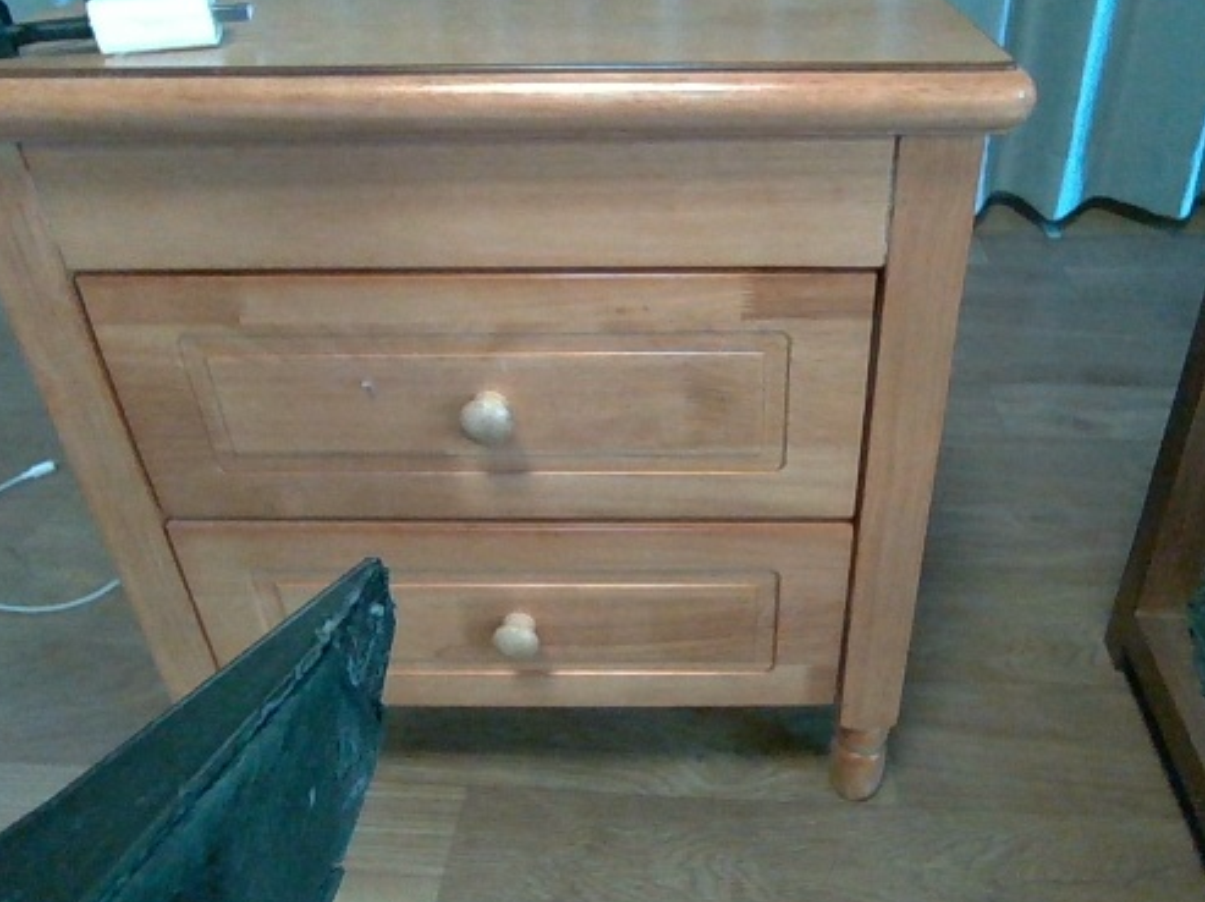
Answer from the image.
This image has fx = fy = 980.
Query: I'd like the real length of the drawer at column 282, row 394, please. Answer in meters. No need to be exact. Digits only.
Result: 0.37
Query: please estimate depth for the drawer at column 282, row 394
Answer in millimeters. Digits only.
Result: 480
